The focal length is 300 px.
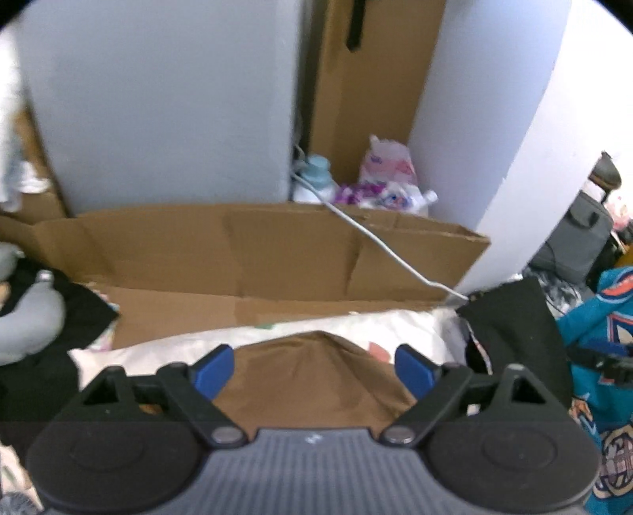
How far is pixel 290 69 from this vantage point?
0.335m

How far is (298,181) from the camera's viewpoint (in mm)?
516

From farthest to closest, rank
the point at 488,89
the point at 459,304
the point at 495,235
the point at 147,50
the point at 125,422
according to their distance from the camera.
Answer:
the point at 459,304 > the point at 495,235 > the point at 488,89 > the point at 147,50 > the point at 125,422

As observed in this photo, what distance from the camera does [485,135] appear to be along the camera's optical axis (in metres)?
0.385

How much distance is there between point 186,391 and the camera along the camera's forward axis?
2.92 inches

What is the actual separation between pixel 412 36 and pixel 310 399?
73.3 centimetres

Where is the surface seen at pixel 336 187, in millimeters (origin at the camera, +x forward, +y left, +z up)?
(499, -41, 152)

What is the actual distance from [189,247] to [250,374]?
0.796 ft

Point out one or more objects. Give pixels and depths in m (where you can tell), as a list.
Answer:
- white cable [380,241]
- brown garment [313,380]: 0.467 m
- white patterned sheet [356,329]: 0.540 m

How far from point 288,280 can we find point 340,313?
124mm

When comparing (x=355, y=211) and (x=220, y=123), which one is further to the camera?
(x=355, y=211)

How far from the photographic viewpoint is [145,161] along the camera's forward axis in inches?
15.02

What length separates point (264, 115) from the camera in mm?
367

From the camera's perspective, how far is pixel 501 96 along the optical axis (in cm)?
32.3

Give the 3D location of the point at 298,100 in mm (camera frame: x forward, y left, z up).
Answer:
(599, 34, 408)

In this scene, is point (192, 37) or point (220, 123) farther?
point (220, 123)

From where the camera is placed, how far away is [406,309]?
58.2 centimetres

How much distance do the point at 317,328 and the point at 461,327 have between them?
302mm
